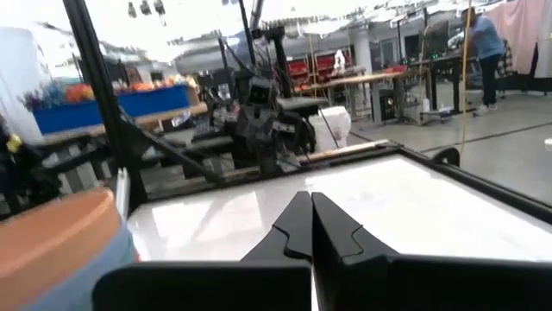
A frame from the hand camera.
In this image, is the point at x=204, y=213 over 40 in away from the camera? no
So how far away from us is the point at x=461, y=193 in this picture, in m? 0.515 m
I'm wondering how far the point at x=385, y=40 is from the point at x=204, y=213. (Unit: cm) 486.7 cm
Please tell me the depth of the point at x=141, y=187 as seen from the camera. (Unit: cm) 76.4 cm
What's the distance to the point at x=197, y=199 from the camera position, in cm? 74.1 cm
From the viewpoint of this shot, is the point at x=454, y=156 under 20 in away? no
